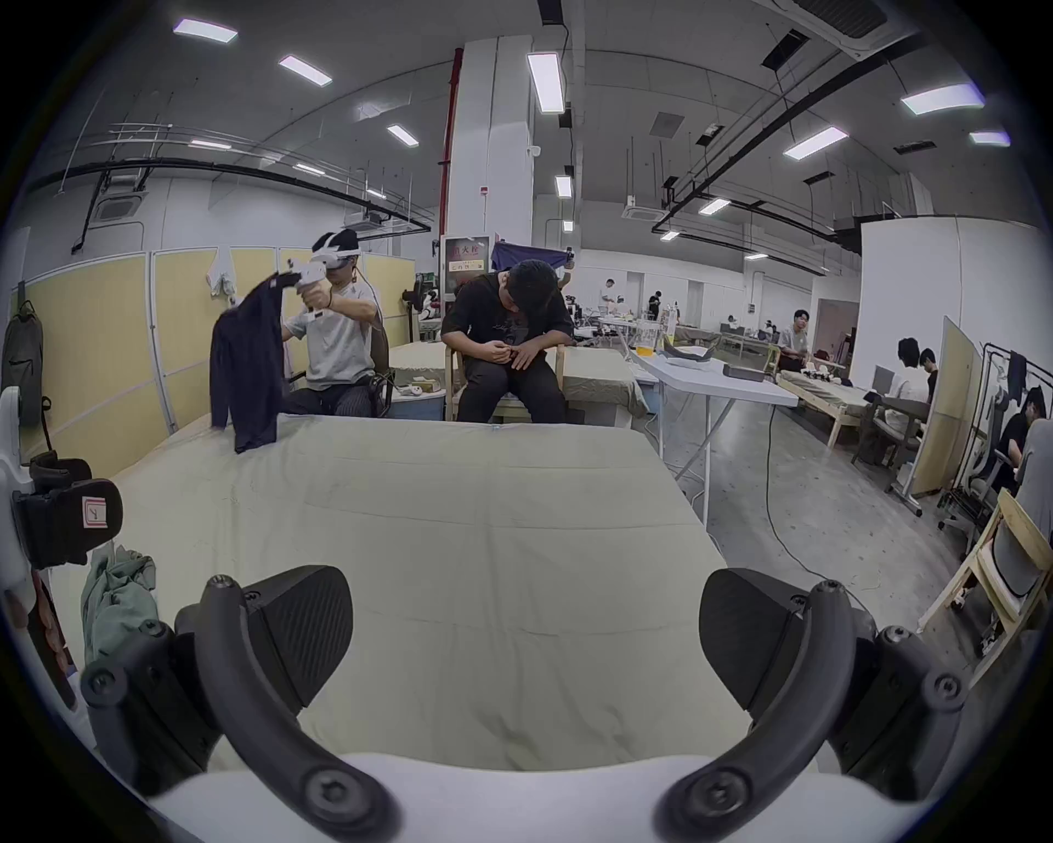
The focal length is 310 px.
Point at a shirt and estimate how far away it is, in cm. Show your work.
Pixel: (477, 312)
Edges: (455, 300), (573, 329)
Size in pixels = √((573 - 455)² + (329 - 300)²) = 122 px
Physical size ≈ 57.0 cm
Distance = focal length × physical size / size in pixels = 310 × 57.0 / 122 = 144.8 cm
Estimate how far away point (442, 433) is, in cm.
93.2
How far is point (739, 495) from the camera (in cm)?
149.0
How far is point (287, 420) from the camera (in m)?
0.983
